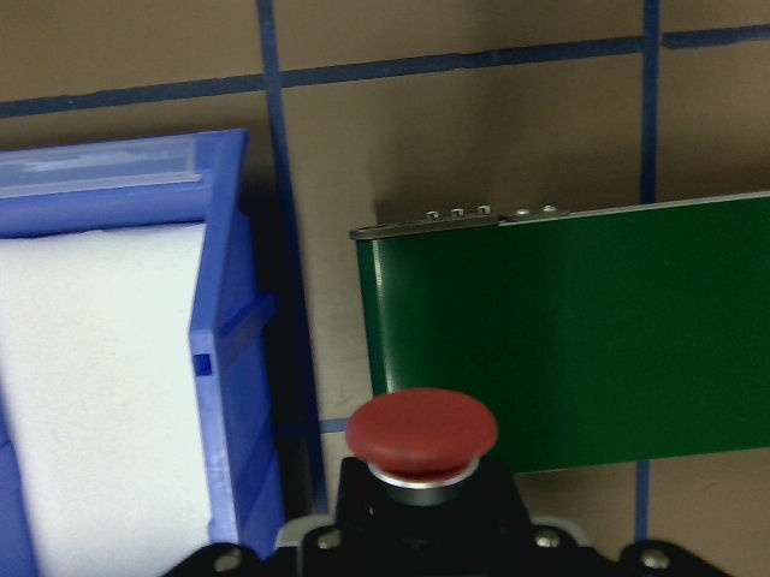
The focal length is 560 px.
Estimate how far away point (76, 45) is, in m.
0.351
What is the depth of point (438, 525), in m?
0.128
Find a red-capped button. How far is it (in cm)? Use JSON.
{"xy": [418, 433], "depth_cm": 14.8}
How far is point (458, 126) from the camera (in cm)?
35.9
